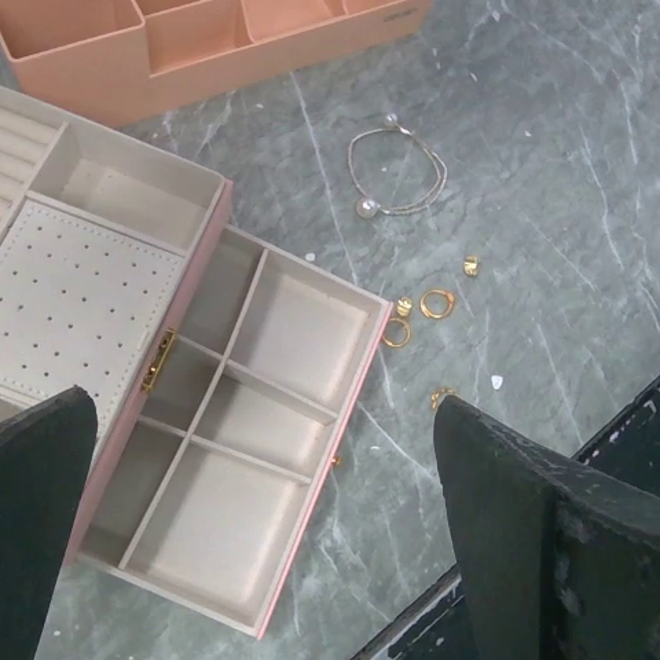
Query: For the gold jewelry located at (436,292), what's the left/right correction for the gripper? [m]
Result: 0.112 m to the right.
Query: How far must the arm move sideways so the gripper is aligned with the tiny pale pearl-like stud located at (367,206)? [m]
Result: 0.062 m to the right.
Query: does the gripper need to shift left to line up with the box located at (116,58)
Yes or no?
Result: Yes.
